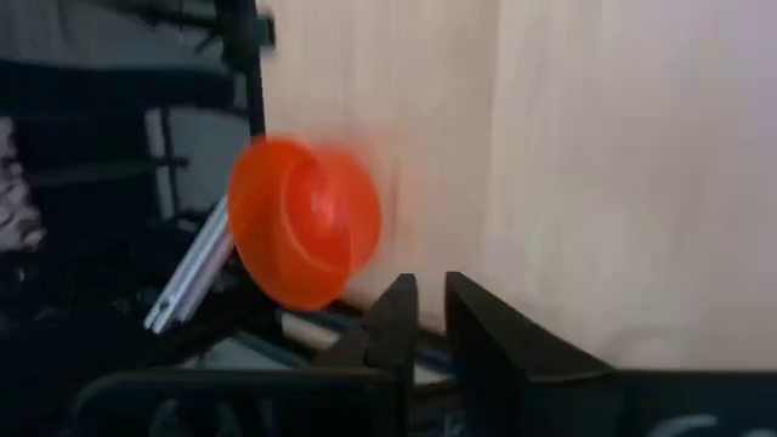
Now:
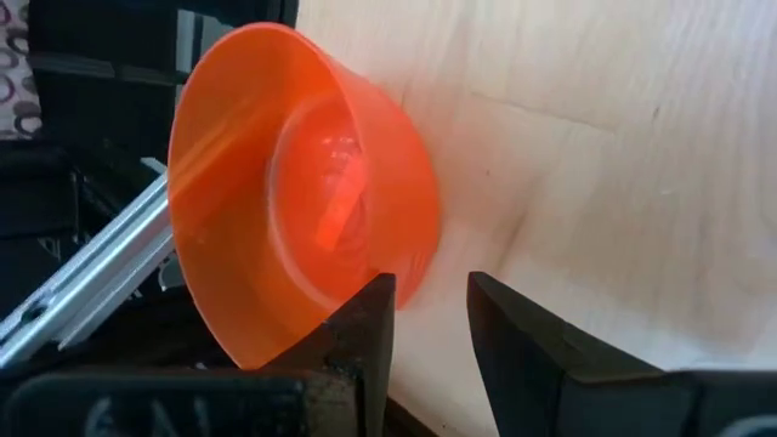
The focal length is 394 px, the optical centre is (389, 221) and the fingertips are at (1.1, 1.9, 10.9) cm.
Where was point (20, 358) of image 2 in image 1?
[163, 330]
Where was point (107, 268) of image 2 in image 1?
[197, 273]
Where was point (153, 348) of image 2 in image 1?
[224, 314]
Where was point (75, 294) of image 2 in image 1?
[183, 291]
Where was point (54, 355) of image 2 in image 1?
[179, 326]
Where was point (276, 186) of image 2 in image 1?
[285, 209]
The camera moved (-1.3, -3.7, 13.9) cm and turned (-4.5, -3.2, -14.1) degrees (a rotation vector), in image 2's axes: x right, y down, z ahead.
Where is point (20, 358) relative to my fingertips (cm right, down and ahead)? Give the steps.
In image 1: (163, 330)
Lens distortion: small
Without the rotation = (163, 330) rotated by (4.5, 3.2, 14.1) degrees = (179, 242)
Shift in x = 179 - 20 = 159 px
Pixels from centre = 179 - 389 = -210 px
Depth = (focal length * move right - pixels from centre * move ahead) / shift = (394 * (-1.3) - (-210) * 13.9) / 159 = (-512.2 - (-2919)) / 159 = 2406.8 / 159 = 15.1 cm
Right of the camera: about -14.3 cm
Down from the camera: about 5.3 cm
Offset = (right, down, depth) - fingertips = (-14.3, 5.3, 15.1) - (1.1, 1.9, 10.9) = (-15.4, 3.4, 4.2) cm
If I closed now, would that point be between the fingertips? no
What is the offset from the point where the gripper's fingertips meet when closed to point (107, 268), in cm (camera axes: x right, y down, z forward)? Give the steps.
In image 1: (197, 273)
Lens distortion: small
Without the rotation = (197, 273) rotated by (4.5, 3.2, 14.1) degrees = (221, 197)
Shift in x = 221 - 107 = 114 px
Pixels from centre = 221 - 389 = -168 px
Depth = (focal length * move right - pixels from centre * move ahead) / shift = (394 * (-1.3) - (-168) * 13.9) / 114 = (-512.2 - (-2335.2)) / 114 = 1823 / 114 = 16.0 cm
Right of the camera = (x - centre x) * depth / focal length = (107 - 389) * 16.0 / 394 = -11.5 cm
Down from the camera = (y - centre y) * depth / focal length = (268 - 221) * 16.0 / 394 = 1.9 cm
Offset = (right, down, depth) - fingertips = (-11.5, 1.9, 16.0) - (1.1, 1.9, 10.9) = (-12.6, 0.0, 5.1) cm
If I closed now, would that point be between the fingertips? no
